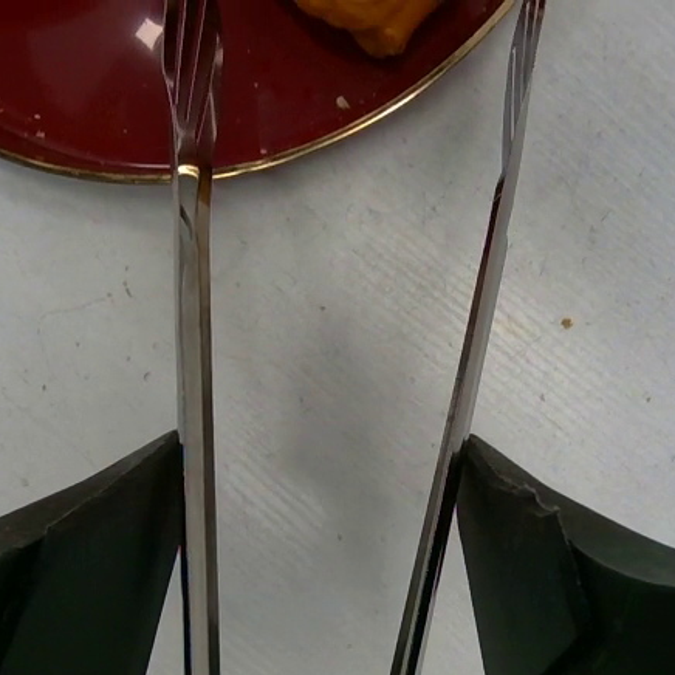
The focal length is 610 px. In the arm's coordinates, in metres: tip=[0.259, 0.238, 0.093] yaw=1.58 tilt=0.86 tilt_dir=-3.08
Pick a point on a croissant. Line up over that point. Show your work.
Croissant: pixel (383, 27)
Where the gripper would land: (345, 418)
Gap right in the image ~ 0.013 m
Gap up in the image ~ 0.130 m
Image right, in the arm's axes = (cos(yaw), sin(yaw)) = (cos(1.58), sin(1.58)) = (-0.009, 1.000)
Image up, in the arm's axes = (-sin(yaw), cos(yaw)) = (-1.000, -0.009)
Move = gap right * image right + gap up * image up = 0.013 * (-0.009, 1.000) + 0.130 * (-1.000, -0.009) = (-0.130, 0.012) m
Goal = tip + move = (0.259, 0.238) + (-0.130, 0.012) = (0.129, 0.250) m
Distance to move = sqrt((-0.130)**2 + 0.012**2) = 0.131 m
Lined up already (within 0.02 m)? 0.131 >= 0.02, so no
